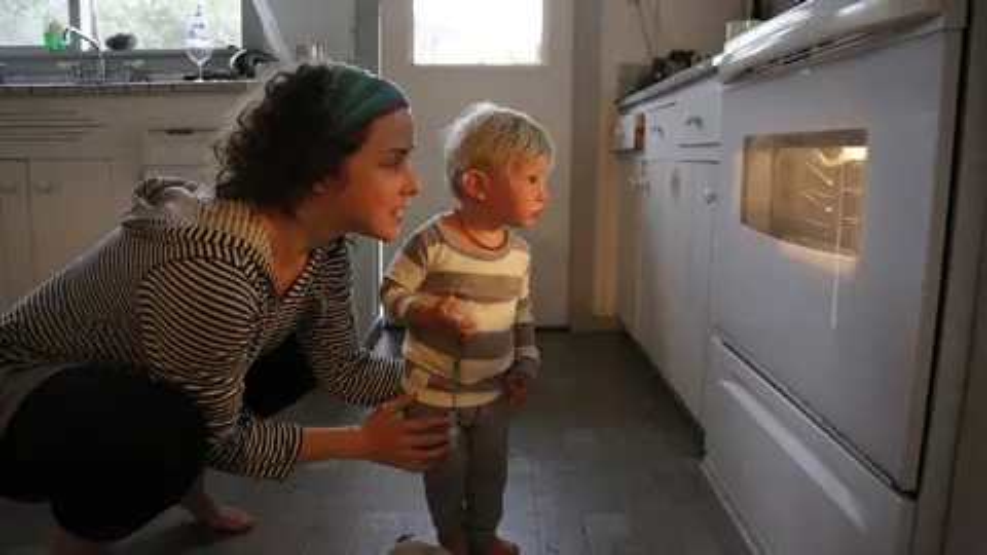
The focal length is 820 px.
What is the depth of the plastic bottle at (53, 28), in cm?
333.6
